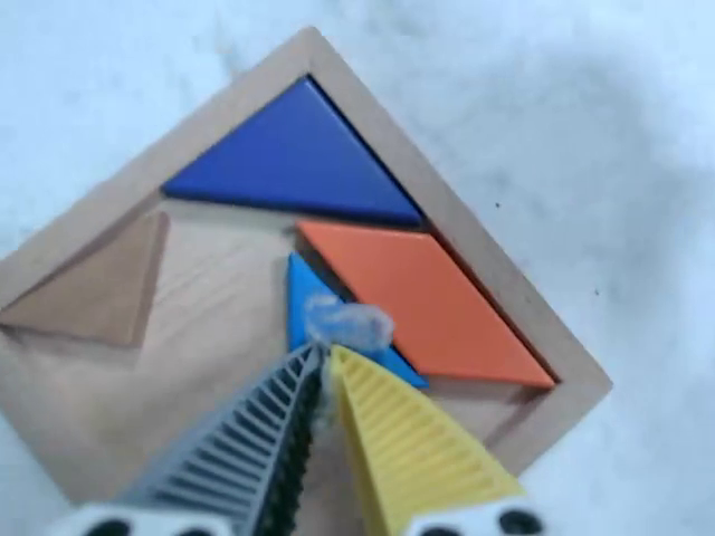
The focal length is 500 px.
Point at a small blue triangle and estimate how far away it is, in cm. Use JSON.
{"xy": [304, 284], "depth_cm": 12.9}
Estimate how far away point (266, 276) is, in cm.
13.3
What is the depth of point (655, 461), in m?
0.133
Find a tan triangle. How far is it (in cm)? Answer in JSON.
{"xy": [97, 300], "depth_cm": 12.8}
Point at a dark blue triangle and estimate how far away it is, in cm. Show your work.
Pixel: (296, 159)
Edges: (291, 209), (307, 77)
Size in pixels = sqrt((307 - 291)**2 + (209 - 77)**2) = 133 px
Actual size ~ 3.5 cm
Depth = focal length * actual size / size in pixels = 500 * 3.5 / 133 = 13.2 cm
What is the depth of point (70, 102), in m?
0.140
